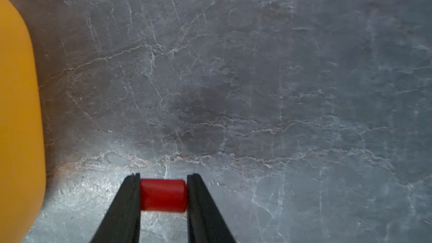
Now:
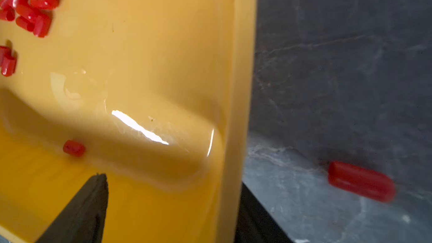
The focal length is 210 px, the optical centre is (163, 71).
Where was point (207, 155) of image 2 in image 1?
hidden
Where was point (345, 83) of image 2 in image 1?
[136, 86]
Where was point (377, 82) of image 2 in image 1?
[156, 81]
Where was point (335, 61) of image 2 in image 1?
[126, 69]
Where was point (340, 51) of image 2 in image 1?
[128, 59]
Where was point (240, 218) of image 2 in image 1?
on the gripper
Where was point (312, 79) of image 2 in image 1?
[113, 87]
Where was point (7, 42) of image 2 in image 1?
out of view
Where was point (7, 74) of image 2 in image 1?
out of view
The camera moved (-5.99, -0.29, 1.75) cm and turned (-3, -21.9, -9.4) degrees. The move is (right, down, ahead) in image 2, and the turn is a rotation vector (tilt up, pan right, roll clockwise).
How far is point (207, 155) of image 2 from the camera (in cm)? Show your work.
In image 1: hidden, so can't triangulate
Depth by eye ≈ 13.1 cm
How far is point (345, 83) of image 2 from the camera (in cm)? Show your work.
In image 1: (136, 86)
Lens distortion: small
With the camera's turn undone = (136, 86) rotated by (3, 21.9, 9.4) degrees = (216, 77)
Disparity in x = 216 - 345 = -129 px
Pixels from centre = 216 - 163 = 53 px
Depth = (focal length * move right - pixels from centre * move ahead) / disparity = (210 * (-5.99) - 53 * 1.75) / (-129) = (-1257.9 - 92.75) / (-129) = -1350.65 / (-129) = 10.5 cm
